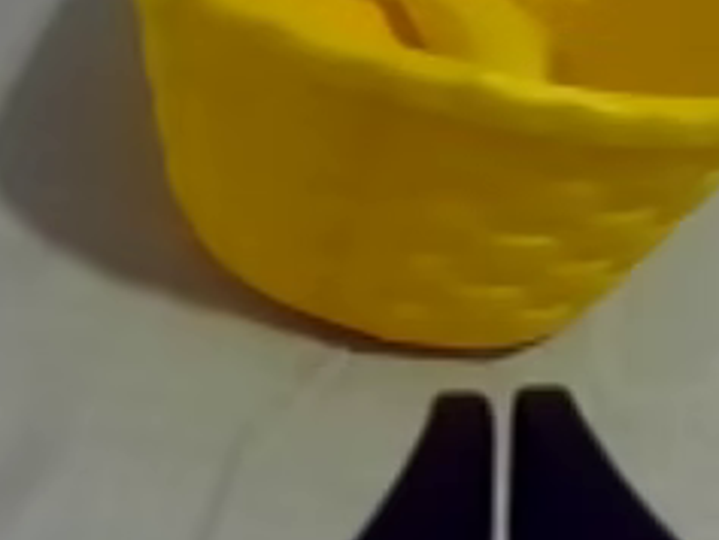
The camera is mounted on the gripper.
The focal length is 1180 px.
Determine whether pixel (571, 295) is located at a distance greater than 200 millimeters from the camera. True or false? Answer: true
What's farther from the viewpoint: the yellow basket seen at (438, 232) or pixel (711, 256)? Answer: Farther: pixel (711, 256)
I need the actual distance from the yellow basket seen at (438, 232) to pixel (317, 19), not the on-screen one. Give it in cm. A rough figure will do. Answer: Roughly 17 centimeters.
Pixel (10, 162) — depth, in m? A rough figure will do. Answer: The depth is 0.41 meters.
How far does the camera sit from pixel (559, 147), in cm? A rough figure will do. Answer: Close to 29 centimeters.
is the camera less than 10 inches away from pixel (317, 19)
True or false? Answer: false
